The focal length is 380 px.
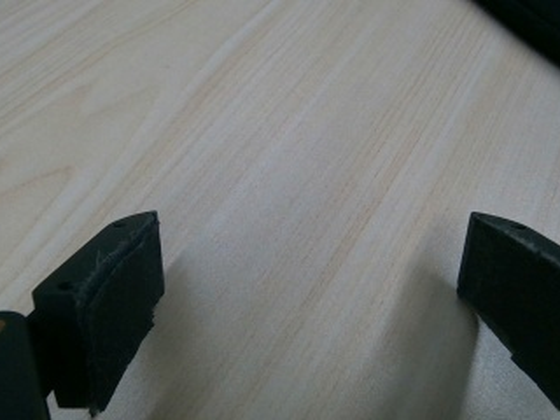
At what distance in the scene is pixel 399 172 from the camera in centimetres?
12.2

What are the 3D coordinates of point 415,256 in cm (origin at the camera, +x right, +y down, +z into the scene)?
(3.9, 1.3, 10.8)

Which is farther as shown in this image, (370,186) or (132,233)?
(370,186)

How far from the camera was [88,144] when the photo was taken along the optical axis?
12.5 centimetres

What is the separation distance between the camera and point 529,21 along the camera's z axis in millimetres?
149

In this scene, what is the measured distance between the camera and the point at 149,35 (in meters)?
0.15

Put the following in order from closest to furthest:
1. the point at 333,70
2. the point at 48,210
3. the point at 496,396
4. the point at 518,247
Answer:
the point at 518,247 → the point at 496,396 → the point at 48,210 → the point at 333,70

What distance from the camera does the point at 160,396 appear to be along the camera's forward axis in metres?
0.09

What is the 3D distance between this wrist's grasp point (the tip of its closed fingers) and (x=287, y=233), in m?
0.007

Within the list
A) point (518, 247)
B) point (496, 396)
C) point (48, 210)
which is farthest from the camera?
point (48, 210)

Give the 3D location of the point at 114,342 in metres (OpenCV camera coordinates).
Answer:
(-0.030, 0.024, 0.069)

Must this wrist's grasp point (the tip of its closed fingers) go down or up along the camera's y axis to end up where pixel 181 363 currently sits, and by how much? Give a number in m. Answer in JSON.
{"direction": "down", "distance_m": 0.031}

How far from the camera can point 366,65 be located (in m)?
0.14

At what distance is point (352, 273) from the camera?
106 mm

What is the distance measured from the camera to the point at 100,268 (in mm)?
66

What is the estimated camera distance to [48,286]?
6.1 cm

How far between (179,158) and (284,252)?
4.7 centimetres

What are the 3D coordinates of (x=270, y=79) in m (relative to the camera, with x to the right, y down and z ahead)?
(-0.004, -0.048, 0.140)

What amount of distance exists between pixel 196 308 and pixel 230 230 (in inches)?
0.95

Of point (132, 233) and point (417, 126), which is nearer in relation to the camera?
point (132, 233)

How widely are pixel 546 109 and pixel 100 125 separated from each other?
6.17 inches

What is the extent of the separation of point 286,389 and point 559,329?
0.192 ft

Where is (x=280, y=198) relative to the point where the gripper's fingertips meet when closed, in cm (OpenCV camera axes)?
(-0.9, -1.1, 0.3)

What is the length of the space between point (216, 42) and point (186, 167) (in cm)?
5.9

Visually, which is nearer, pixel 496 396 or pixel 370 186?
pixel 496 396

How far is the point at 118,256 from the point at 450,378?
83 millimetres

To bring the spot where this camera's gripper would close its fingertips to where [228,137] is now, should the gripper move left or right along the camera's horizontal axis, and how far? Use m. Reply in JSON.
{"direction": "left", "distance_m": 0.026}
